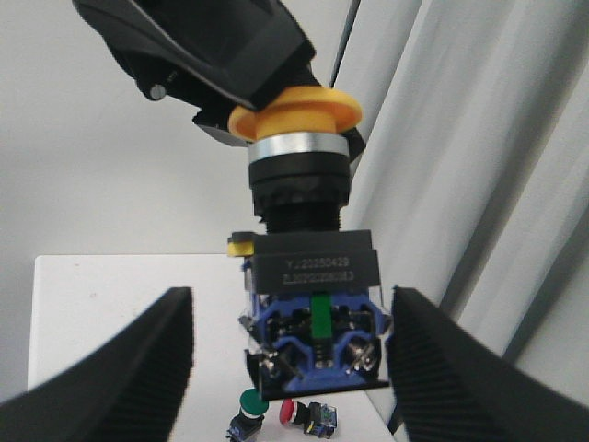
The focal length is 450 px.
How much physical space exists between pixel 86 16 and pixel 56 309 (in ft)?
2.217

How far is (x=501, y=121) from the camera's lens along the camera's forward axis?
51.5 centimetres

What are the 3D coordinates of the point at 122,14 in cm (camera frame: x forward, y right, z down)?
(13.3, -4.9, -5.7)

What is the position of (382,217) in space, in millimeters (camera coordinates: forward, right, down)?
(737, 148, 12)

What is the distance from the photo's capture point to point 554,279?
19.35 inches

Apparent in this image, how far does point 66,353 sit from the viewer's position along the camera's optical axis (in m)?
0.655

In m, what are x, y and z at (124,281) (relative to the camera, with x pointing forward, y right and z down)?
(0.810, -0.297, 0.126)

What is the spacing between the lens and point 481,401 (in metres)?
0.068

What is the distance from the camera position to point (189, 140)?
787 millimetres

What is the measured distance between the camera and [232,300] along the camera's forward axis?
0.855m

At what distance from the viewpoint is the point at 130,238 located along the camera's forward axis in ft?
2.806

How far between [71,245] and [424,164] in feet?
2.038

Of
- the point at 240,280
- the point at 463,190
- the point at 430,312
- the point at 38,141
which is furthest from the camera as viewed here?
the point at 240,280

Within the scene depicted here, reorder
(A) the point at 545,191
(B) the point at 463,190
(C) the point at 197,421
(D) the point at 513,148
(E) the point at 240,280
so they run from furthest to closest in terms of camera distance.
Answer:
(E) the point at 240,280 > (C) the point at 197,421 > (B) the point at 463,190 > (D) the point at 513,148 > (A) the point at 545,191

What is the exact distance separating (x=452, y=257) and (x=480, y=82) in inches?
8.63

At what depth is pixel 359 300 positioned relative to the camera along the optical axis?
10.6 centimetres

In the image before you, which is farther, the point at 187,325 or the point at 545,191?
the point at 545,191

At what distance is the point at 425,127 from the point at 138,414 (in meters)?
0.626

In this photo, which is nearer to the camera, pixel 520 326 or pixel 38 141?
pixel 520 326

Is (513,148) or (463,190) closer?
(513,148)

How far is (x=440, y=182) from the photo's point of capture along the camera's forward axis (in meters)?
0.597

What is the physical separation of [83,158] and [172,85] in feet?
2.087

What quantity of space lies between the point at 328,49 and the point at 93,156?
429 millimetres
